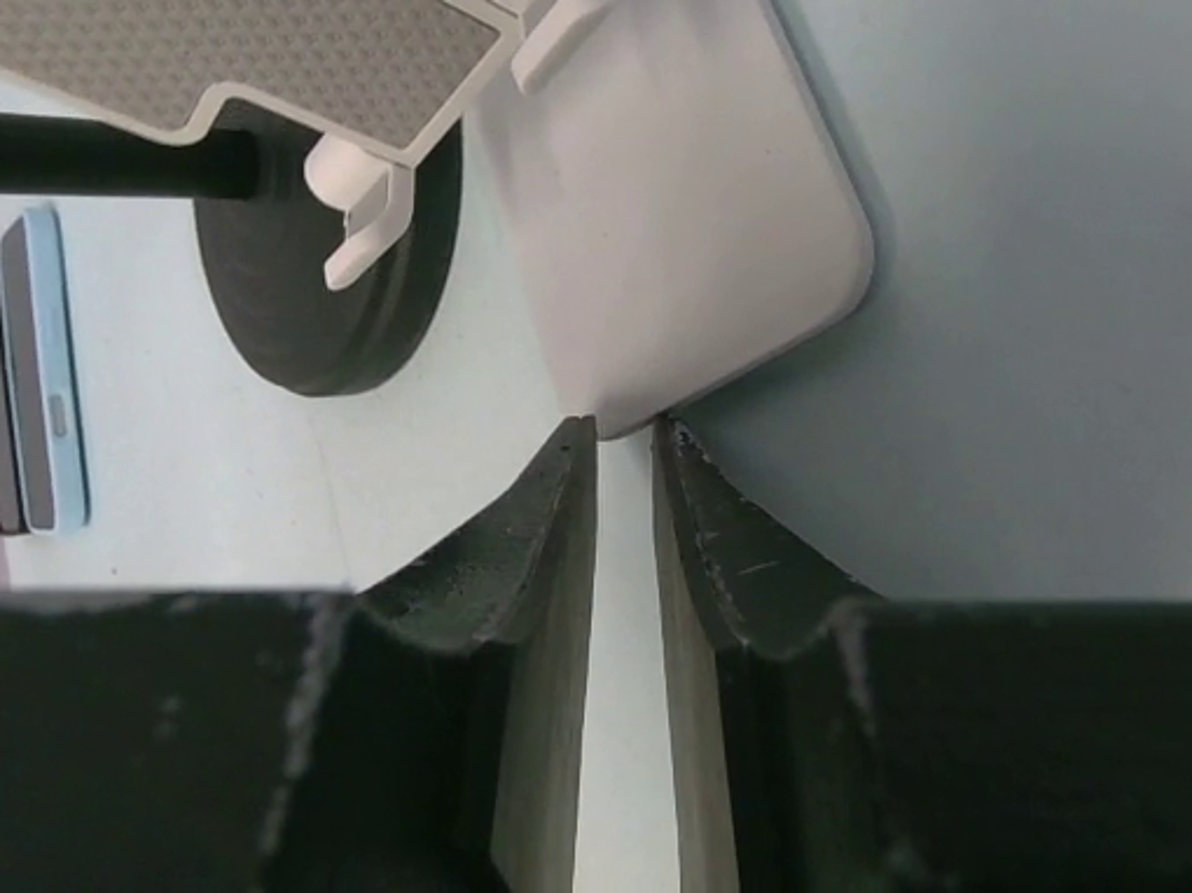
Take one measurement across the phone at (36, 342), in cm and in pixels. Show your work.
Real size: about 14.7 cm
Edges: (23, 211), (57, 532)
Size in pixels = sqrt((57 - 23)^2 + (532 - 211)^2) = 323 px
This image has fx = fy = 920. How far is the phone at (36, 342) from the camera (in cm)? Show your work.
Distance from the camera = focal length * real size / size in pixels = 920 * 14.7 / 323 = 41.9 cm
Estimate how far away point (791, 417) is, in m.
0.14
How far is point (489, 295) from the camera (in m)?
0.18
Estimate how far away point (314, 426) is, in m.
0.24
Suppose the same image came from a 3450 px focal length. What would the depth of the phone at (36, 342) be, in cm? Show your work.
Distance from the camera = focal length * real size / size in pixels = 3450 * 14.7 / 323 = 157.0 cm
